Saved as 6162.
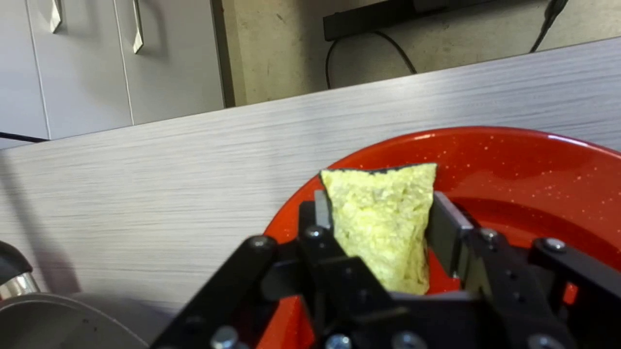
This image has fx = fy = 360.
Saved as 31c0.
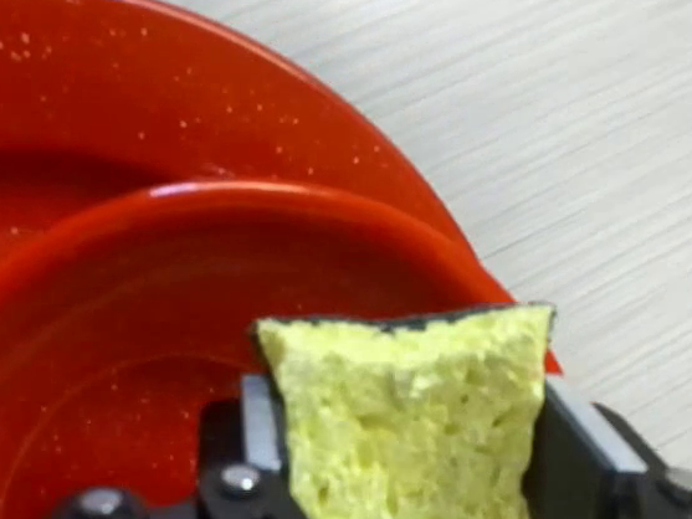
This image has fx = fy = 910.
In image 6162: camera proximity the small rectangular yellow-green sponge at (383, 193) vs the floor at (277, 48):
the small rectangular yellow-green sponge
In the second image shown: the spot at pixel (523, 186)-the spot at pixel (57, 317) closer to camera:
the spot at pixel (57, 317)
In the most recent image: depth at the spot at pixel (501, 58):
258 millimetres
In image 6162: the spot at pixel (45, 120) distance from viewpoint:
660 millimetres
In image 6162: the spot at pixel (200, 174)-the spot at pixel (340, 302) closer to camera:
the spot at pixel (340, 302)
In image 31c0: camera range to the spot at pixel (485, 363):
154 millimetres
